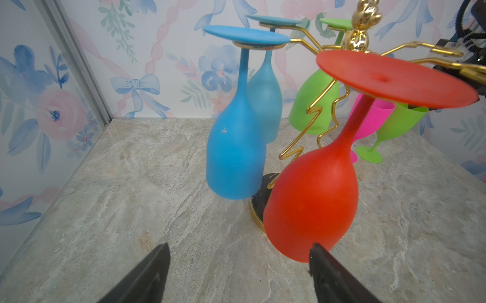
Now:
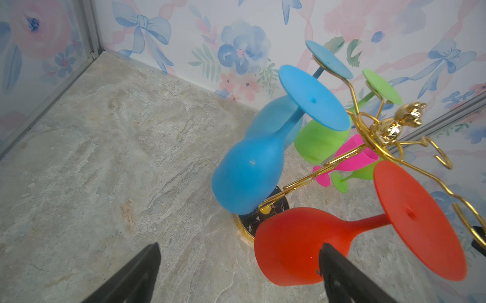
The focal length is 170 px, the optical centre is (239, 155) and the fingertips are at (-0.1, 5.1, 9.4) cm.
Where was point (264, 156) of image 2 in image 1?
[234, 121]
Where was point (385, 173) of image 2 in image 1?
[334, 57]
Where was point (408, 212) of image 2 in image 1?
[380, 79]
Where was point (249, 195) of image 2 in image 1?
[238, 169]
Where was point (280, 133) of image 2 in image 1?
[239, 91]
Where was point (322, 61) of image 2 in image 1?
[267, 22]
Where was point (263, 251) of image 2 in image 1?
[272, 226]
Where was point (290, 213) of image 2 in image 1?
[286, 172]
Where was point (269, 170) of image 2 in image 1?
[245, 132]
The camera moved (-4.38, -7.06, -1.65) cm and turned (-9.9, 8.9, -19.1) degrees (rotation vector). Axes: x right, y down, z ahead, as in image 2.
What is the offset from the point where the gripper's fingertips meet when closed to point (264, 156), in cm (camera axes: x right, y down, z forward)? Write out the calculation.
Match in image 1: (234, 121)
Lens distortion: small
Corrected for the turn = (234, 121) rotated by (9.9, -8.9, 19.1) degrees = (224, 85)
Shift in y = 85 − 156 = -71 px
Pixels from centre = 85 − 155 = -70 px
Depth = (focal length × move down − pixels from centre × move ahead) / shift = (170 × (-7.06) − (-70) × (-1.65)) / (-71) = (-1200.2 − 115.5) / (-71) = -1315.7 / (-71) = 18.5 cm
Right of the camera = (x − centre x) × depth / focal length = (264 − 239) × 18.5 / 170 = 2.7 cm
Down from the camera = (y − centre y) × depth / focal length = (156 − 155) × 18.5 / 170 = 0.1 cm
Offset = (right, down, depth) − fingertips = (2.7, 0.1, 18.5) − (-0.1, 5.1, 9.4) = (2.8, -5.0, 9.1) cm
If I closed now, would that point be between the fingertips? no
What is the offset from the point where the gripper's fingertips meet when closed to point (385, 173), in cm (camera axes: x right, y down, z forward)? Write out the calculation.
Match in image 1: (334, 57)
Lens distortion: small
Corrected for the turn = (334, 57) rotated by (9.9, -8.9, 19.1) degrees = (341, 60)
Shift in y = 60 − 173 = -113 px
Pixels from centre = 60 − 155 = -95 px
Depth = (focal length × move down − pixels from centre × move ahead) / shift = (170 × (-7.06) − (-95) × (-1.65)) / (-113) = (-1200.2 − 156.75) / (-113) = -1356.95 / (-113) = 12.0 cm
Right of the camera ≈ 10.3 cm
Down from the camera ≈ 1.1 cm
Offset = (right, down, depth) − fingertips = (10.3, 1.1, 12.0) − (-0.1, 5.1, 9.4) = (10.4, -4.0, 2.6) cm
If I closed now, would that point be between the fingertips? no
